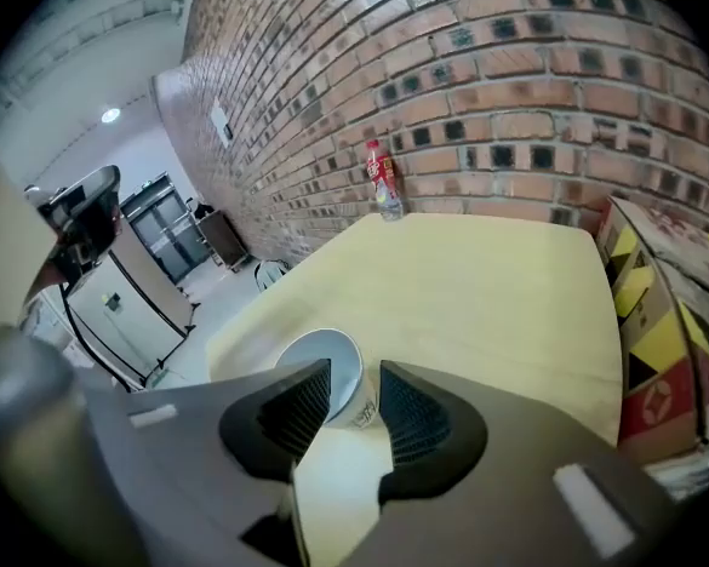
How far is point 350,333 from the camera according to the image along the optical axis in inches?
9.30

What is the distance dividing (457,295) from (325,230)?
73.4cm

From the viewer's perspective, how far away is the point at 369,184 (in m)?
0.508

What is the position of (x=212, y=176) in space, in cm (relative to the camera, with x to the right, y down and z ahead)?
(-173.4, -128.3, 169.8)

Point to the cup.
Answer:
[344, 362]

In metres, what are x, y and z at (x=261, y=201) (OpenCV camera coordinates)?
(-0.666, -0.576, 1.153)

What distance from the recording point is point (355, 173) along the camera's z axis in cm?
51.0

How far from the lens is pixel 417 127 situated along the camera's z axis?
31.1 cm

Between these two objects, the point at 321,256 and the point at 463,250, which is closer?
the point at 463,250

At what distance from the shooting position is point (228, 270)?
9.958 ft

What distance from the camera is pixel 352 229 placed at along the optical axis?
0.513 m

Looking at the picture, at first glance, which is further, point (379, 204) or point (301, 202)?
point (301, 202)

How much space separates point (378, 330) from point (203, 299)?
3382 millimetres

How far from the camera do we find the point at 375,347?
0.209 metres

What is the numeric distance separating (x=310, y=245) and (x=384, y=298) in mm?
888

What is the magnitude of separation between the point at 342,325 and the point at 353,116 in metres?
0.511

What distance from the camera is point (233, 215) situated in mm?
2062

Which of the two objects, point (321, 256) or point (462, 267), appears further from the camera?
point (321, 256)
